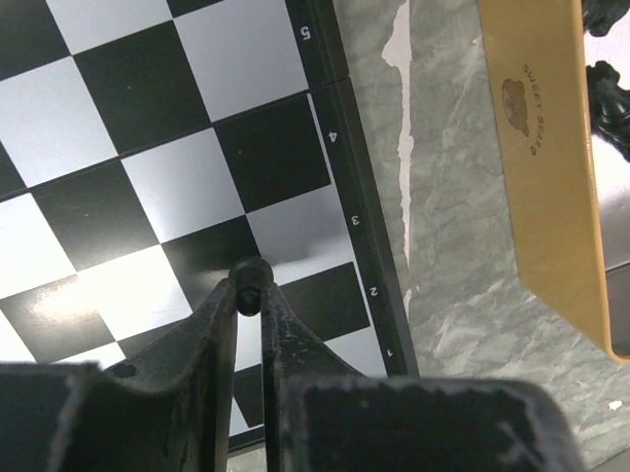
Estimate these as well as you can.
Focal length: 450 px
camera range to the spot at pixel (125, 216) = 5.7 inches.
camera range to the spot at pixel (214, 409) = 3.2 inches.
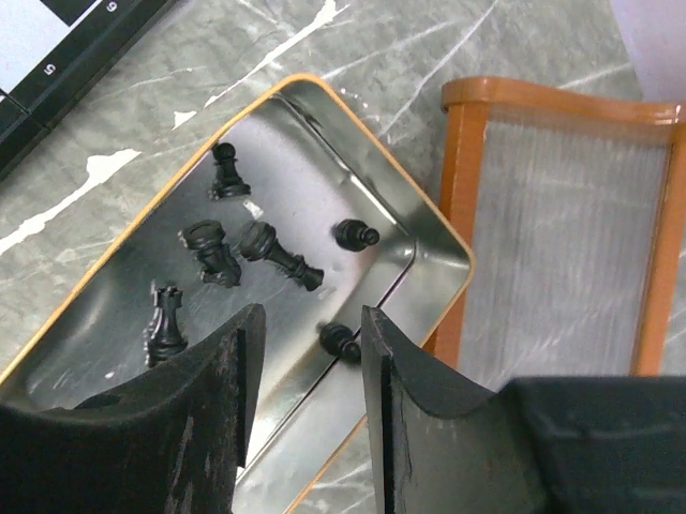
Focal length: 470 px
camera range to the spot at pixel (154, 76) = 7.4 inches.
camera range to the spot at pixel (604, 103) = 9.2 inches.
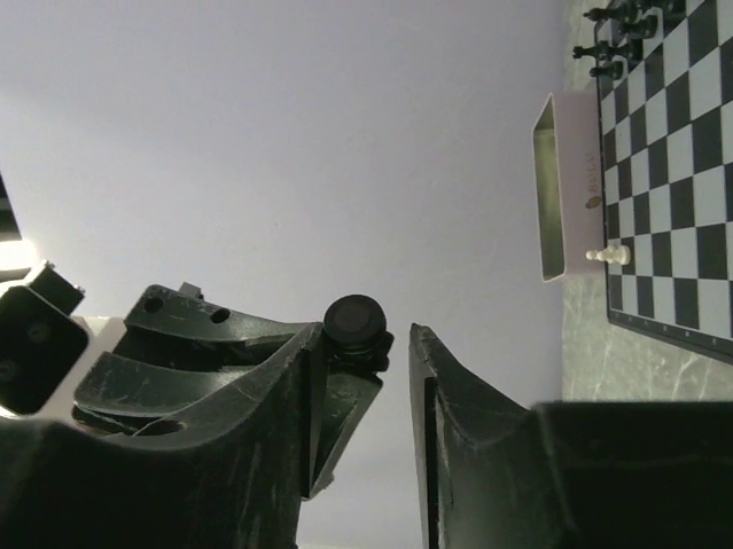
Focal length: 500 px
camera range to the spot at pixel (254, 197) = 29.2 inches.
camera range to the spot at pixel (23, 350) = 8.2 inches.
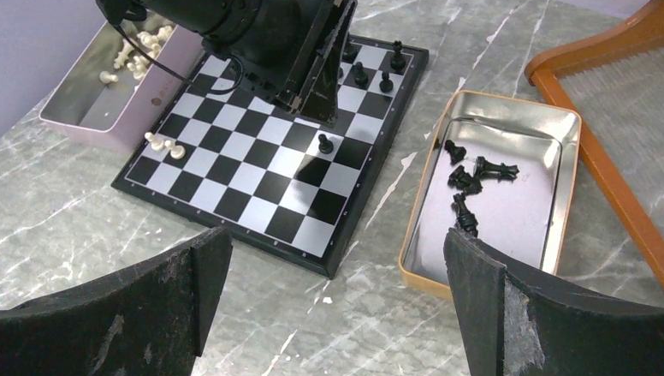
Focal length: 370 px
camera range to the spot at pixel (107, 320) = 3.1 inches.
camera range to the spot at pixel (329, 247) = 13.7 inches.
